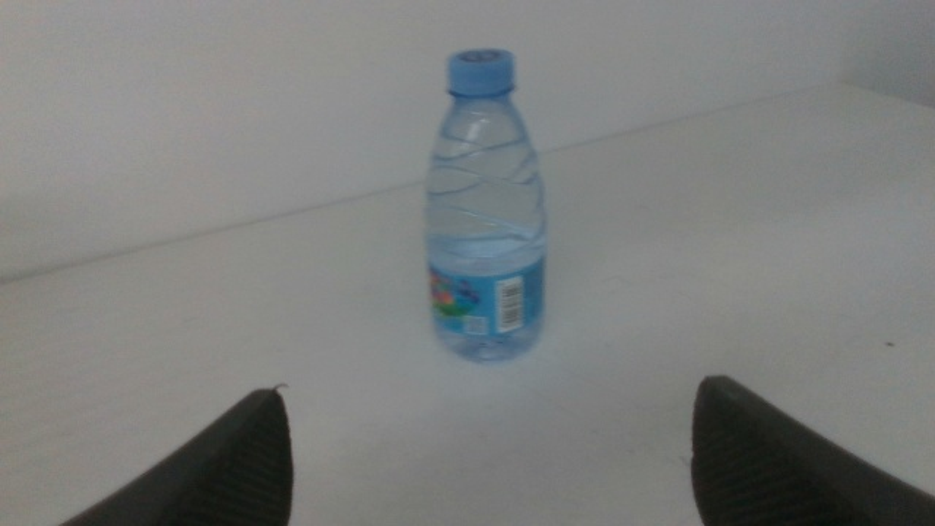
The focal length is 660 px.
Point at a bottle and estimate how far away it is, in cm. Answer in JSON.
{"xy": [487, 219], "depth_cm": 32.1}
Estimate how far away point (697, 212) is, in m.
0.518
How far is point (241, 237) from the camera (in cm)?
52.8
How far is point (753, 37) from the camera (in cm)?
66.5
